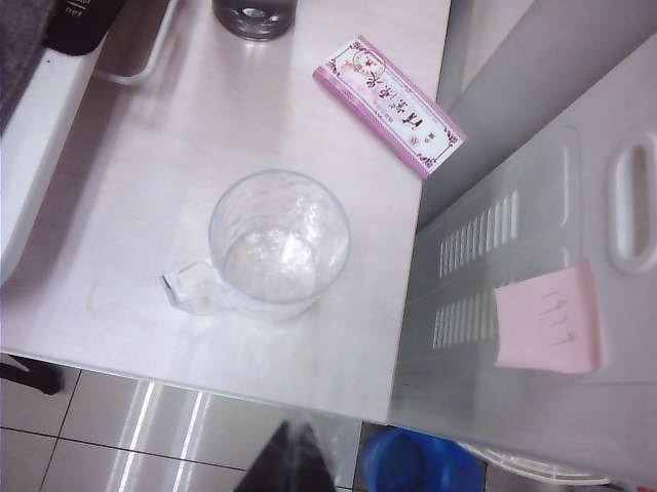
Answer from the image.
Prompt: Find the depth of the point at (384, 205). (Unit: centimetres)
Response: 37.7

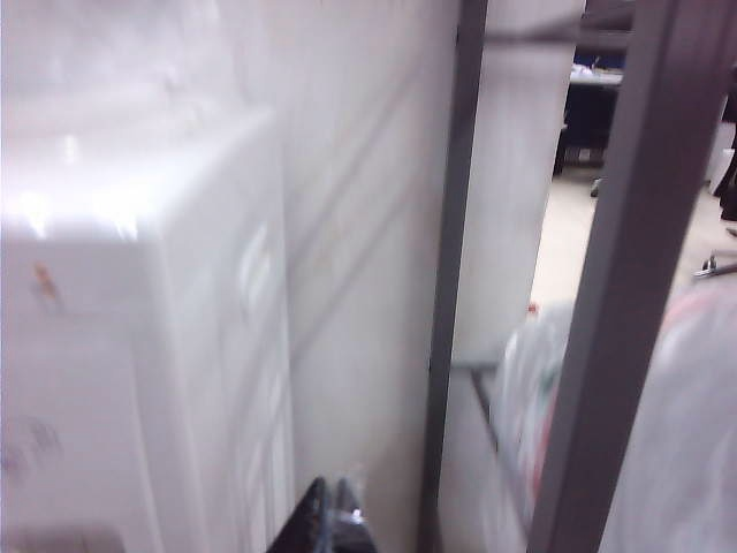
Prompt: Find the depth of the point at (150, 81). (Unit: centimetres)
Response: 31.7

